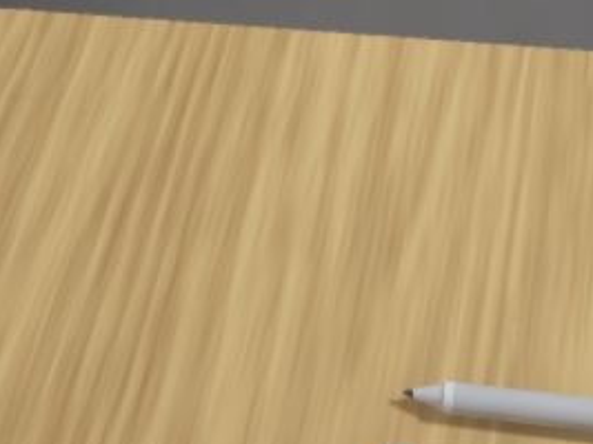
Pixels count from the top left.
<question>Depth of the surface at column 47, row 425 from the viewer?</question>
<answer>It's about 25.9 centimeters away.</answer>
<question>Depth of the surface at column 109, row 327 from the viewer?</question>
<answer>It's about 26.9 centimeters away.</answer>
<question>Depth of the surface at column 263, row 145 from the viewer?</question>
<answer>It's about 29.0 centimeters away.</answer>
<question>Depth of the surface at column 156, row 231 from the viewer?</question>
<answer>It's about 28.1 centimeters away.</answer>
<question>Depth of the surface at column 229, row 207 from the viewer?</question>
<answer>It's about 28.2 centimeters away.</answer>
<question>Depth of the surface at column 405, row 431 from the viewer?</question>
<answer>It's about 24.7 centimeters away.</answer>
